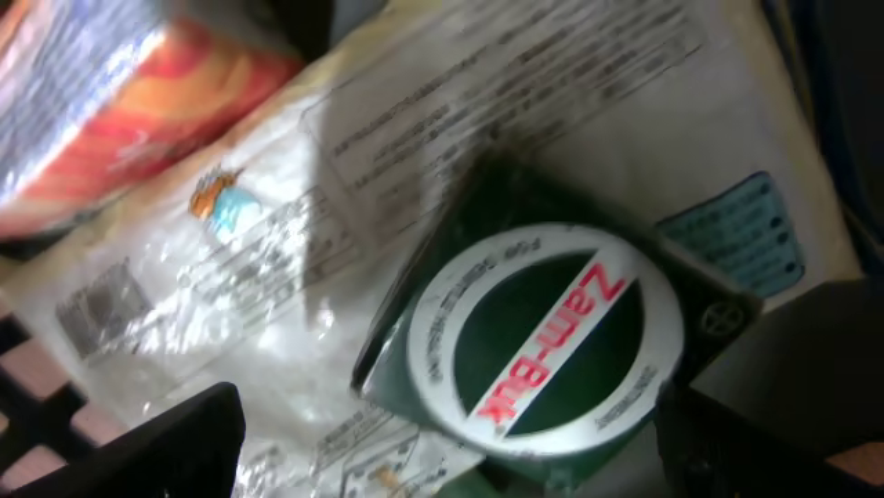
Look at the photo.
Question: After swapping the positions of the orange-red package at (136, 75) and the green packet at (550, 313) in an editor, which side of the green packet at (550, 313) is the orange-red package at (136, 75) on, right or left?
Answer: Right

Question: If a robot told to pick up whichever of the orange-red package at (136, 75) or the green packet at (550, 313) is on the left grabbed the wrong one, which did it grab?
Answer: The green packet

